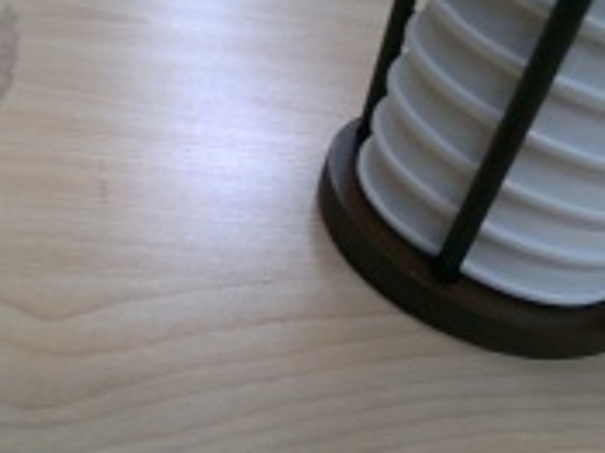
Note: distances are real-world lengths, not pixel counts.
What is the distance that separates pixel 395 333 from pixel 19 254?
99 millimetres

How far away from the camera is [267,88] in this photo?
28.5 centimetres

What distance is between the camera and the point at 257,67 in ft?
0.967

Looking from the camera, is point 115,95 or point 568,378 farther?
point 115,95

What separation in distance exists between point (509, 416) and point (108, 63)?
0.181m

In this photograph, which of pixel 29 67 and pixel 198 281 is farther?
pixel 29 67

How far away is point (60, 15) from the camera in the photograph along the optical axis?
288mm

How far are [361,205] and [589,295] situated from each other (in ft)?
0.216

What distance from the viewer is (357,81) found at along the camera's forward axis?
30.7cm

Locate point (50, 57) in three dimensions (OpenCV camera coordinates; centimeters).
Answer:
(-9.0, -6.0, 26.3)

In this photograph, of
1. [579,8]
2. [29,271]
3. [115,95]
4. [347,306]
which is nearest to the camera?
[579,8]

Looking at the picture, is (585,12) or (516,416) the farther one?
(516,416)

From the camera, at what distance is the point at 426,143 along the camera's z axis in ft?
0.637

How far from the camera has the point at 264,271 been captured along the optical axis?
0.668ft

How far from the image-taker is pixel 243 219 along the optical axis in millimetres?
219

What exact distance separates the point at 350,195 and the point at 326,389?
0.065 metres

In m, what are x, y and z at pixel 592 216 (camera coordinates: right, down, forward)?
(0.069, -0.002, 0.184)

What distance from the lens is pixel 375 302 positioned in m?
0.205

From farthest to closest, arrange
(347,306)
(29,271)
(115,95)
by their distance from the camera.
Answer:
(115,95), (347,306), (29,271)

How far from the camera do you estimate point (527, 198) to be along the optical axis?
7.21 inches

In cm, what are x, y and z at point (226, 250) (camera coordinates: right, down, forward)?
(-2.1, 0.7, 20.6)

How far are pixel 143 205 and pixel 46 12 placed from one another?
0.401 ft

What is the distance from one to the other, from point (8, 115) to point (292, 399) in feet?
0.423
